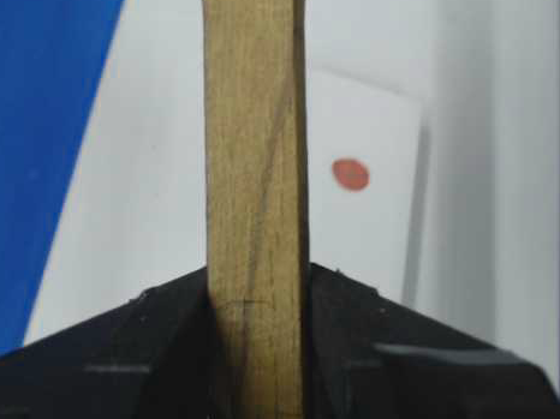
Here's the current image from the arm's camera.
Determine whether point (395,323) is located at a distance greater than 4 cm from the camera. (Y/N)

Y

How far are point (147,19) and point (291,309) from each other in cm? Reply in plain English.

Point (291,309) lies at a distance from point (147,19) of about 26.1 cm.

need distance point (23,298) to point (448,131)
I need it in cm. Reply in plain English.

distance from point (23,298) to point (448,131) is roughly 20.9 cm

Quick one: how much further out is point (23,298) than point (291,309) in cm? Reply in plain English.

Along the optical axis, point (23,298) is offset behind point (291,309) by 17.1 cm.

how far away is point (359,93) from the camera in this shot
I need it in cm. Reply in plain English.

Point (359,93) is at a depth of 35.4 cm.

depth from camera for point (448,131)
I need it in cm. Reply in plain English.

Point (448,131) appears at a camera distance of 37.8 cm.

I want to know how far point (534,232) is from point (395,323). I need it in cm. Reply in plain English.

The distance of point (534,232) from point (395,323) is about 28.1 cm.

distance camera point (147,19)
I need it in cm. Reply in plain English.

The distance from the camera to point (147,19) comes out to 35.9 cm.

